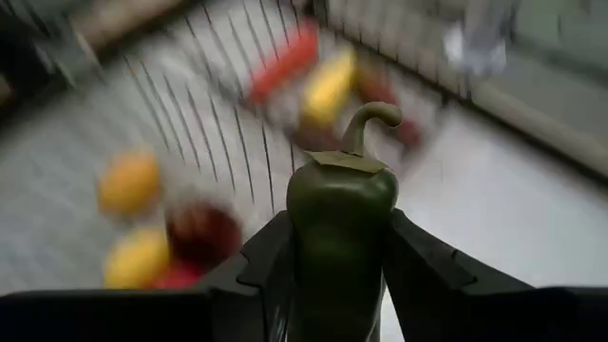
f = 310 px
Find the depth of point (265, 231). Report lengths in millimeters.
86 millimeters
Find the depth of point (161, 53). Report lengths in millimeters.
501 millimeters
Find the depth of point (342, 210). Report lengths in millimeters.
89 millimeters
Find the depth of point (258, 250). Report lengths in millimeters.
74 millimeters
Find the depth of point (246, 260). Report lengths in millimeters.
69 millimeters
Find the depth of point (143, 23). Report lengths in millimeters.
535 millimeters
